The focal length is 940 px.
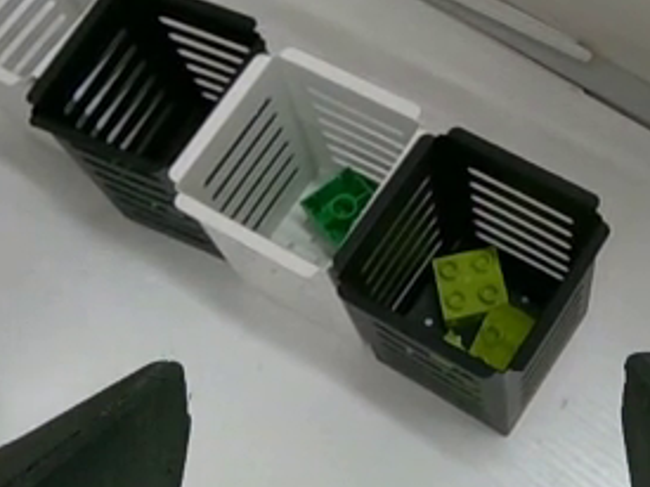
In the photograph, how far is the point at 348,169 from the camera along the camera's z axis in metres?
0.473

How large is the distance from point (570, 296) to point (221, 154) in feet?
0.533

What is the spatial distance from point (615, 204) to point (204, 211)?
211 millimetres

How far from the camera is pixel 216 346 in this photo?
476 mm

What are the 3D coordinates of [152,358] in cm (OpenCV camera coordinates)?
(-8.5, 5.8, 48.0)

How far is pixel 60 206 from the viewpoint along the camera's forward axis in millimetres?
528

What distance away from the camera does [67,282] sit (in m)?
0.508

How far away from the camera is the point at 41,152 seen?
0.546 metres

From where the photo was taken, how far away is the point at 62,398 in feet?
1.579

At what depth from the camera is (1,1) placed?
0.496 m

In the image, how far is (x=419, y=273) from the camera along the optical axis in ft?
1.455

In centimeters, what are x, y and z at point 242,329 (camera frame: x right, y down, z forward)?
(-4.0, 4.3, 47.6)

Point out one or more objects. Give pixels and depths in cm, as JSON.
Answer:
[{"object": "small green brick", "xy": [334, 202], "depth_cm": 46.8}, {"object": "black end bin", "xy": [551, 216], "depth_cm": 37.9}]

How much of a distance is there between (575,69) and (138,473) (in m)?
0.441

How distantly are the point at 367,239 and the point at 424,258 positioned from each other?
8.0cm

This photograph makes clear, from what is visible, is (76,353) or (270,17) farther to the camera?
(270,17)

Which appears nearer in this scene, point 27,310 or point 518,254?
point 518,254

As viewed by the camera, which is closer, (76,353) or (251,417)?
(251,417)
